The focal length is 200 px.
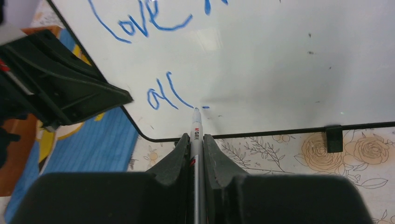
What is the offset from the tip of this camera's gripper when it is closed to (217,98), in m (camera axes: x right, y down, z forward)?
(0.018, -0.034, 0.050)

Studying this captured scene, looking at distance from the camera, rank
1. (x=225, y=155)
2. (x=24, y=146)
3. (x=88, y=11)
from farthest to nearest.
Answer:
(x=24, y=146)
(x=88, y=11)
(x=225, y=155)

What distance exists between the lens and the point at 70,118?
9.22 inches

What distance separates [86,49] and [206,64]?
0.124 meters

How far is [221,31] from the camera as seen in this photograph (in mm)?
157

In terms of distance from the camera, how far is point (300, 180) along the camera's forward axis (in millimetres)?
33

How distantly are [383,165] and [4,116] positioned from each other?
41.3 centimetres

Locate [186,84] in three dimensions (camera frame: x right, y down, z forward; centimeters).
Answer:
(-1.3, -3.0, 19.7)

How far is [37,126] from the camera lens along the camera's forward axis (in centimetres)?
38.6

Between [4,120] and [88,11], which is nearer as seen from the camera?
[88,11]

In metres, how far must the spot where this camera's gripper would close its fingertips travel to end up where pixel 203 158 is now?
0.029

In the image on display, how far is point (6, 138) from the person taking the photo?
0.261 meters

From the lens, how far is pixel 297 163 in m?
0.219

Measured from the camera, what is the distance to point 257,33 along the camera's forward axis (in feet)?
0.494

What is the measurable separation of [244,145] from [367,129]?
0.125m

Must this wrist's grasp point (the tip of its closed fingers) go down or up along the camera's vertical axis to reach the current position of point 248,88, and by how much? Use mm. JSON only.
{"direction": "up", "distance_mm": 41}

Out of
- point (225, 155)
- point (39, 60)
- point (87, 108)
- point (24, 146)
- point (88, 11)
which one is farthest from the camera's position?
point (24, 146)

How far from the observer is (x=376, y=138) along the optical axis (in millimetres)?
197

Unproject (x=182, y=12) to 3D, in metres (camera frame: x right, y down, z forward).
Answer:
(-0.014, -0.079, 0.155)

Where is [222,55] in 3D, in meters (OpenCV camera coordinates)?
(0.019, -0.050, 0.169)

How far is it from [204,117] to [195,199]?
0.424 feet

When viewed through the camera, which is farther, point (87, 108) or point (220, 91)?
point (87, 108)

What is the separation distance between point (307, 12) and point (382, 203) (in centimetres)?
18.7

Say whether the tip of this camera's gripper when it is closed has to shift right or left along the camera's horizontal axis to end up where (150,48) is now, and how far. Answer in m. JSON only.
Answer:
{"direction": "left", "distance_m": 0.044}

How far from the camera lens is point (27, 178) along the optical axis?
14.20 inches
